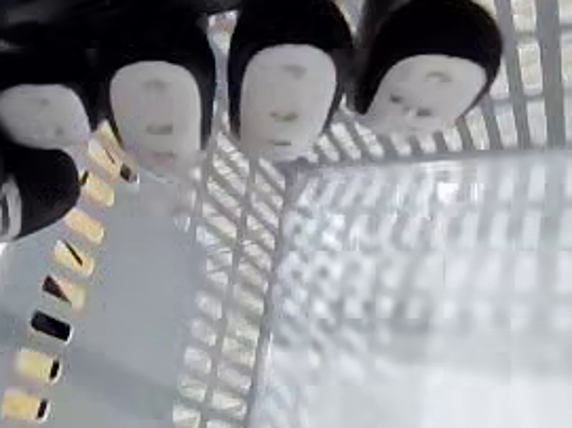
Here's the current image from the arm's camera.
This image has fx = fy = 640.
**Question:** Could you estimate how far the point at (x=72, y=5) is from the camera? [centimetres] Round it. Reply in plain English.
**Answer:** Roughly 8 centimeters.

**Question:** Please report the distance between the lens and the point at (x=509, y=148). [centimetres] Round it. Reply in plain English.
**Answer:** Approximately 36 centimeters.

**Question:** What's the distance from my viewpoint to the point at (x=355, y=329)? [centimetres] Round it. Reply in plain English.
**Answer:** Roughly 35 centimeters from the viewpoint.

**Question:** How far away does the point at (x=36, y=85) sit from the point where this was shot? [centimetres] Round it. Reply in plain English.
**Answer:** Depth: 8 centimeters.

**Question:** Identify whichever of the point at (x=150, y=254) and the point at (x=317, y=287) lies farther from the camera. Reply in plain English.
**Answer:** The point at (x=317, y=287) is the more distant one.

